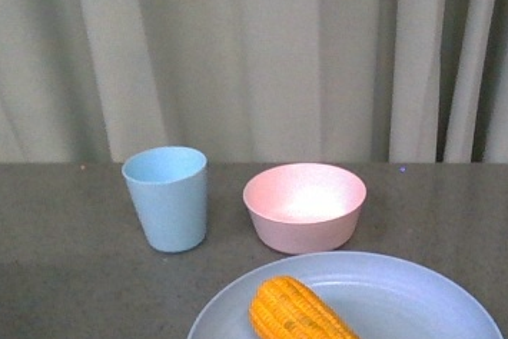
1. Put a dot at the midpoint of the corn and the cup: is the corn to the dot's right or left?
right
2. Which is safer from a crop that removes the bottom part of the photo, the cup or the corn?
the cup
3. After the corn and the cup trade places, the cup ends up on which side of where it started in the image, left or right?
right
